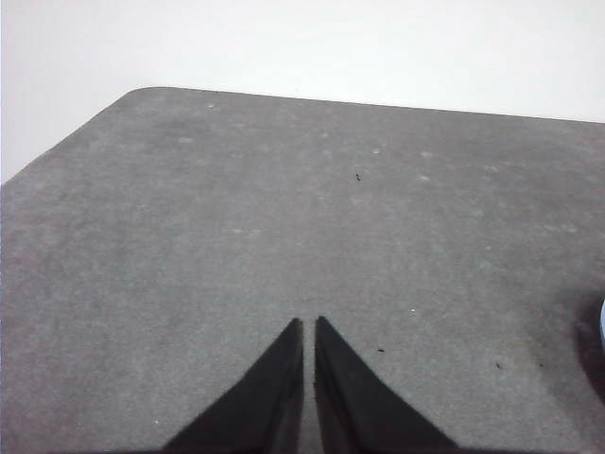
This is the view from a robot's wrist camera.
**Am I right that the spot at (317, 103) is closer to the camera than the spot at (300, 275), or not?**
No.

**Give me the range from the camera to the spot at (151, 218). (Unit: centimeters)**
37.8 cm.

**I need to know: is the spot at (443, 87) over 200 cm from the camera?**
No.

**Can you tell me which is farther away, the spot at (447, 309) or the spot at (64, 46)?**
The spot at (64, 46).

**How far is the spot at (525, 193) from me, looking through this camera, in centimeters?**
47.6 cm.

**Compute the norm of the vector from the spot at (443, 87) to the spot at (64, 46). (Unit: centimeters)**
59.7 cm.

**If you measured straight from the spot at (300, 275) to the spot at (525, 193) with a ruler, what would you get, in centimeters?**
29.5 cm.

